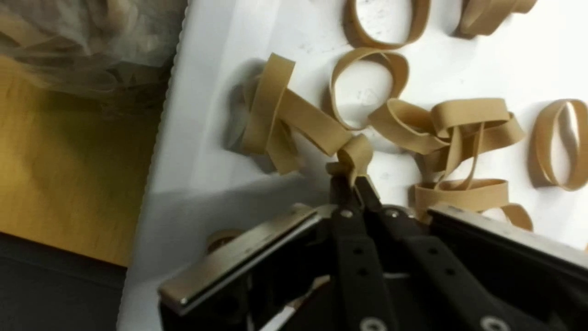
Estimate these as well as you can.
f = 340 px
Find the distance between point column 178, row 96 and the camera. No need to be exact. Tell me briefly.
The depth is 0.18 m.
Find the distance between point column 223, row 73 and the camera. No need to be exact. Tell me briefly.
The depth is 0.18 m.
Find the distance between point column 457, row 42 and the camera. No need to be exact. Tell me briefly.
The depth is 0.19 m.
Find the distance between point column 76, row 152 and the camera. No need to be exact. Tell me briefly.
The depth is 0.33 m.
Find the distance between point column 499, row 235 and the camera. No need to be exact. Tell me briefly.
The depth is 0.11 m.
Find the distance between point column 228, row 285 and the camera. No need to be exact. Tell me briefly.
The depth is 0.09 m.
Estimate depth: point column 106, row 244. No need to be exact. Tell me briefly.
About 0.36 m.
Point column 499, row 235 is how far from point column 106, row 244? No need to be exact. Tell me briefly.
It comes to 0.37 m.
